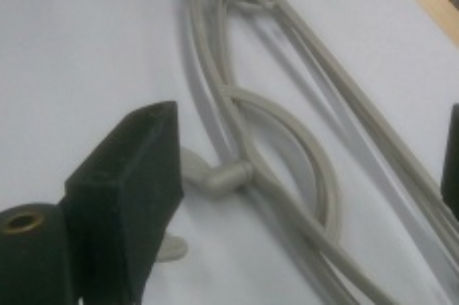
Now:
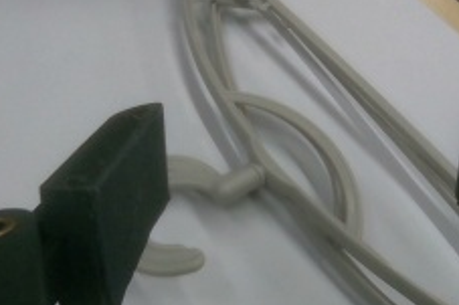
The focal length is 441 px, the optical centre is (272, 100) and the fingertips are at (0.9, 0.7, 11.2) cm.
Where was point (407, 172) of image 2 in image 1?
[389, 181]
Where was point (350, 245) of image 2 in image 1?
[326, 247]
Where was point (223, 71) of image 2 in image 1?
[223, 65]
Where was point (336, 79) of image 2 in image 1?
[331, 82]
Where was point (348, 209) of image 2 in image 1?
[329, 212]
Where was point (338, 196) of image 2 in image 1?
[321, 199]
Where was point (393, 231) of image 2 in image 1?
[369, 237]
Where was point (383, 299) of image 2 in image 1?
[352, 303]
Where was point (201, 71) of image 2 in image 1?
[201, 62]
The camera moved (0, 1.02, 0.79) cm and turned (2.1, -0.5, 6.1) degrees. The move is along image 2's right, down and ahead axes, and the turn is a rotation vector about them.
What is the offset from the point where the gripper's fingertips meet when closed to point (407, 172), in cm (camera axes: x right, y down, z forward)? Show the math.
Same point in image 1: (389, 181)
Lens distortion: small
With the camera's turn undone = (389, 181) rotated by (-2.1, 0.5, -6.1) degrees = (403, 185)
Disparity in y = 185 - 172 = 13 px
Pixels from centre = 185 - 100 = 85 px
Depth = (focal length * move down - pixels from centre * move ahead) / disparity = (441 * 1.02 - 85 * 0.79) / 13 = (449.82 - 67.15) / 13 = 382.67 / 13 = 29.4 cm
Right of the camera = (x - centre x) * depth / focal length = (407 - 272) * 29.4 / 441 = 9.0 cm
Down from the camera = (y - centre y) * depth / focal length = (172 - 100) * 29.4 / 441 = 4.8 cm
Offset = (right, down, depth) - fingertips = (9.0, 4.8, 29.4) - (0.9, 0.7, 11.2) = (8.1, 4.1, 18.2) cm
Is that point where the fingertips would close? no
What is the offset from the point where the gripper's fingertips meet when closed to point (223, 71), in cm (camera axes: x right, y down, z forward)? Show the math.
Same point in image 1: (223, 65)
Lens distortion: small
With the camera's turn undone = (223, 65) rotated by (-2.1, 0.5, -6.1) degrees = (224, 86)
Disparity in y = 86 - 71 = 15 px
Pixels from centre = 86 - 100 = -14 px
Depth = (focal length * move down - pixels from centre * move ahead) / disparity = (441 * 1.02 - (-14) * 0.79) / 15 = (449.82 - (-11.06)) / 15 = 460.88 / 15 = 30.7 cm
Right of the camera = (x - centre x) * depth / focal length = (223 - 272) * 30.7 / 441 = -3.4 cm
Down from the camera = (y - centre y) * depth / focal length = (71 - 100) * 30.7 / 441 = -2.0 cm
Offset = (right, down, depth) - fingertips = (-3.4, -2.0, 30.7) - (0.9, 0.7, 11.2) = (-4.3, -2.7, 19.5) cm
Is that point where the fingertips would close? no
